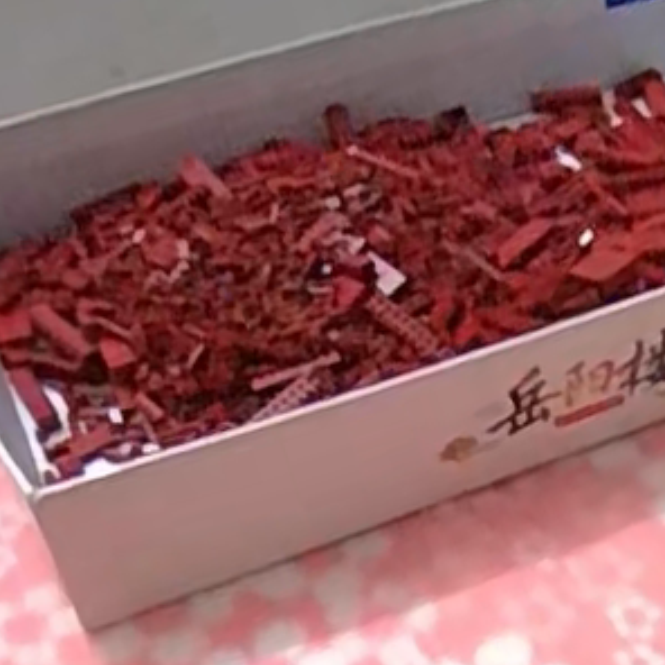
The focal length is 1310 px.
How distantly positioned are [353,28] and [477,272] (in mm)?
143

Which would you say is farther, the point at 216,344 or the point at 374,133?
the point at 374,133

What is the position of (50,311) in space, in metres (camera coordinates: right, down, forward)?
(-0.104, -0.007, 0.505)

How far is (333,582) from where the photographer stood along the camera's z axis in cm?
40.8

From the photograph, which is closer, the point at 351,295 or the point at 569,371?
the point at 569,371

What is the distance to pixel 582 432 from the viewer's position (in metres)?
0.432

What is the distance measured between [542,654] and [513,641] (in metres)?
0.010

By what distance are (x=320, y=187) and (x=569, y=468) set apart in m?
0.161

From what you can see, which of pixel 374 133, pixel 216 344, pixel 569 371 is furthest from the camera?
pixel 374 133

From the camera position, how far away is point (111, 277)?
506 mm

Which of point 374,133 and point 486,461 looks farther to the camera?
point 374,133

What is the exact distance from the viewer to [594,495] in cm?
42.1

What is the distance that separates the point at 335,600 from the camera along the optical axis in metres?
0.402

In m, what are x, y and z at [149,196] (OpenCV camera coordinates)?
(-0.073, -0.054, 0.553)

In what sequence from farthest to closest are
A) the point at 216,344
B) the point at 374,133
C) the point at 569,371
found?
the point at 374,133 > the point at 216,344 > the point at 569,371

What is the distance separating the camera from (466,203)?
1.733ft

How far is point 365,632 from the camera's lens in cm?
39.0

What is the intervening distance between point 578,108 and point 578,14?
0.170 ft

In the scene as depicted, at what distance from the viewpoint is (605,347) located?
411mm

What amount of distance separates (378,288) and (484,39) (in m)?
0.193

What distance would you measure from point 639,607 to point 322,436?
10.8cm

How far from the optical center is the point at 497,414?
410 millimetres

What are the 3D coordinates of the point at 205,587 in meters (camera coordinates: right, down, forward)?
(-0.040, 0.080, 0.409)
